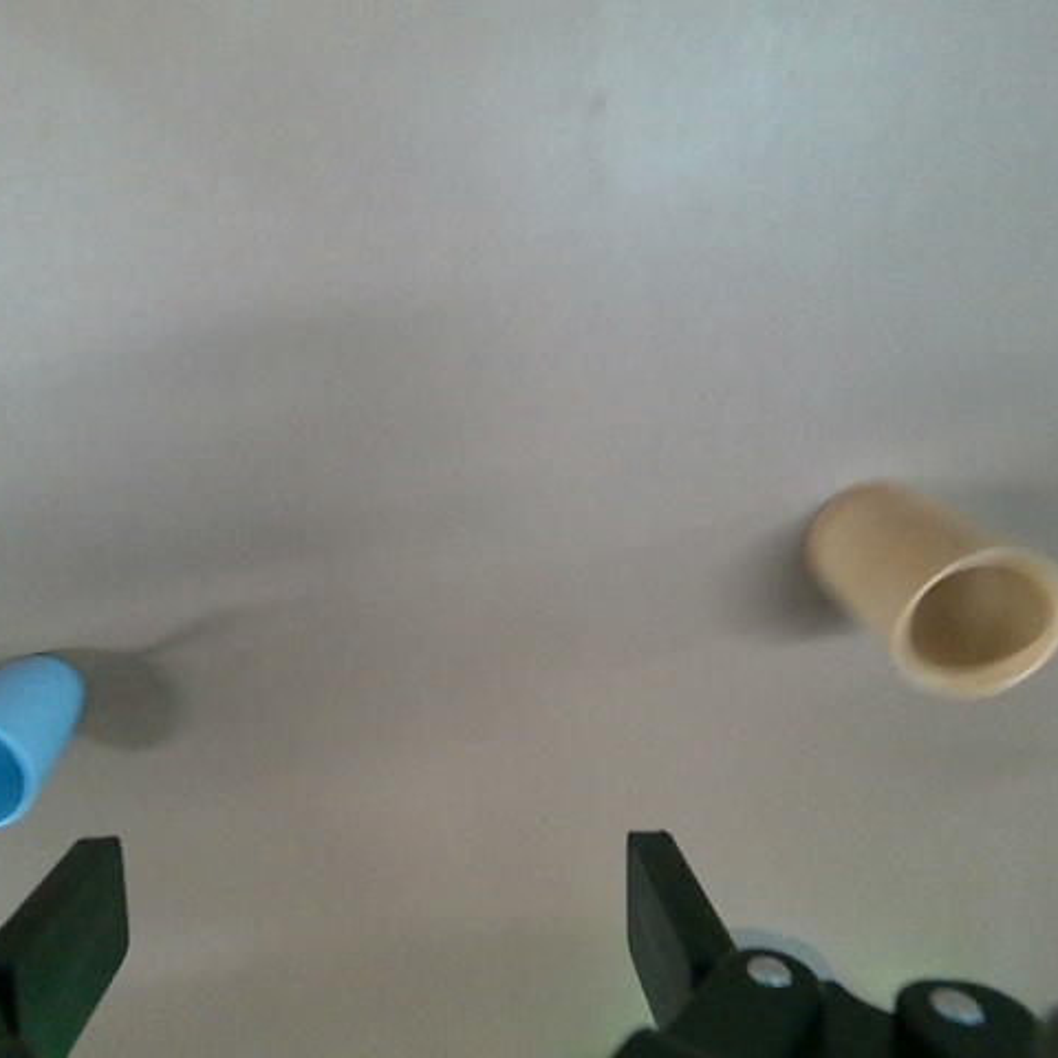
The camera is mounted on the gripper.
I'd like to know the width of the cardboard tube.
Around 8.4 cm.
I'd like the distance from the camera to the cardboard tube.
Around 47.1 cm.
From end to end, how long is the cardboard tube?
Around 14.1 cm.
